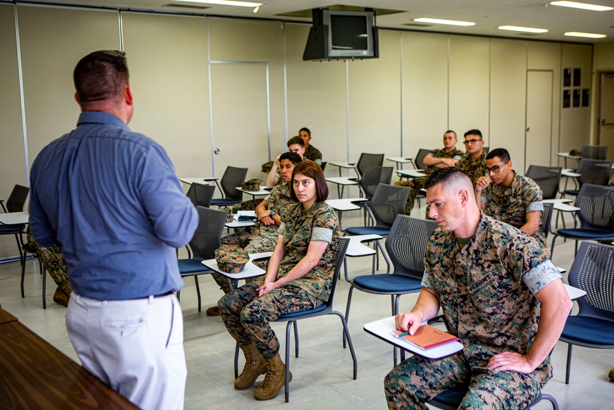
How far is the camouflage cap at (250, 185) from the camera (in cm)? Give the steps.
Edges: (241, 184), (259, 184)
Real span ≈ 20.7 cm
Span in pixels = 259 - 241 = 18 px
Focal length ≈ 580 px
Depth = focal length · real span / span in pixels = 580 · 20.7 / 18 = 667.0 cm
